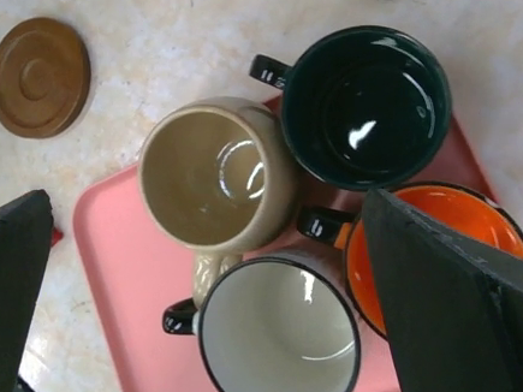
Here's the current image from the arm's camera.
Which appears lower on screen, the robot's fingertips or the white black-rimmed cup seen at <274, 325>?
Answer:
the white black-rimmed cup seen at <274, 325>
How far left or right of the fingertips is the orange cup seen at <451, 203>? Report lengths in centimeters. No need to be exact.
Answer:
right 12
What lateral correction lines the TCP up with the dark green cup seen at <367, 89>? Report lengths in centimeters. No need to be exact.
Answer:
right 10
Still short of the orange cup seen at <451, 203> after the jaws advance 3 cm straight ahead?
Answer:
yep
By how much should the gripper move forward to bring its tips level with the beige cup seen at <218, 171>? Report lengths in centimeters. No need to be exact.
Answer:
13
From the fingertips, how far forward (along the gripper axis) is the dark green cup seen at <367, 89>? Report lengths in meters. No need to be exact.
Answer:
0.17
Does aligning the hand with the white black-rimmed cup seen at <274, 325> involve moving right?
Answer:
yep
